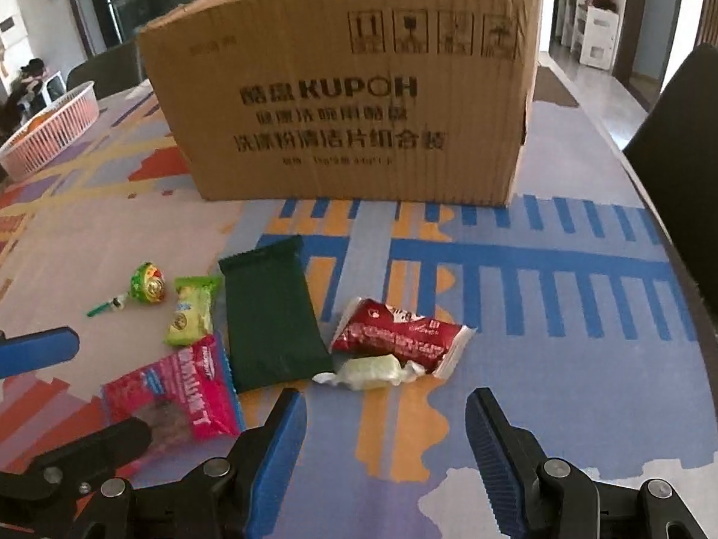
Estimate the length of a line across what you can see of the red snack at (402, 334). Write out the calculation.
Actual span ≈ 2.2 cm
Edges: (397, 357), (409, 311)
Apparent span = √((409 − 397)² + (357 − 311)²) = 48 px
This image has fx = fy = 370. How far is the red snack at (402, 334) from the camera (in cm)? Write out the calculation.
Depth = focal length × actual span ÷ apparent span = 370 × 2.2 ÷ 48 = 17.0 cm
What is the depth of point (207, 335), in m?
0.17
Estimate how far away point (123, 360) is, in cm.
18.3
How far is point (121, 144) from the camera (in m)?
0.38
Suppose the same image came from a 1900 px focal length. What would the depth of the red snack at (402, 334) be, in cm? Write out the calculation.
Depth = focal length × actual span ÷ apparent span = 1900 × 2.2 ÷ 48 = 87.1 cm
